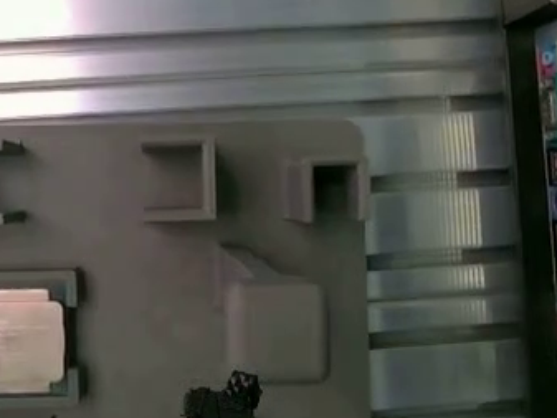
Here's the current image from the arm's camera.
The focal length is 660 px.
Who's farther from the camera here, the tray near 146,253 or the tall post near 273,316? It would be the tray.
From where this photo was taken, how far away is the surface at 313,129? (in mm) That's 337 millimetres.
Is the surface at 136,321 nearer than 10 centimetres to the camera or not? nope
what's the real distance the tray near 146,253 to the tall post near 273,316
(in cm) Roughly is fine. Roughly 15 centimetres.
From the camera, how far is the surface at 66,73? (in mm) That's 320 millimetres.
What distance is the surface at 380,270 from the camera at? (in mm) Around 352 millimetres.
